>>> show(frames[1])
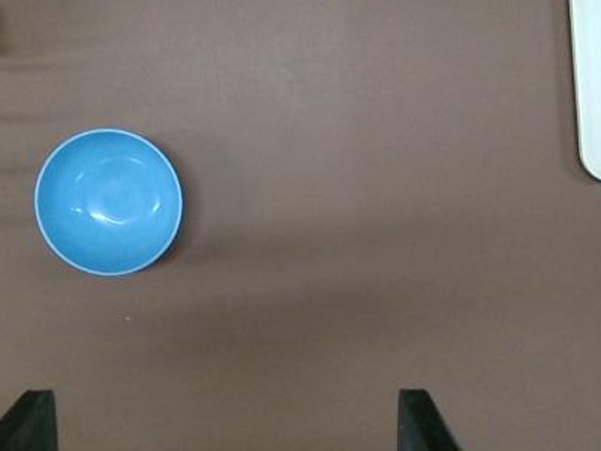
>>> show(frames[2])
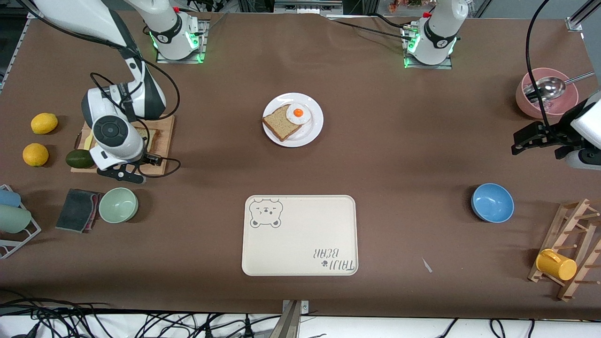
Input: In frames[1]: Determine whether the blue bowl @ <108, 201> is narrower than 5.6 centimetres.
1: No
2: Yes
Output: 1
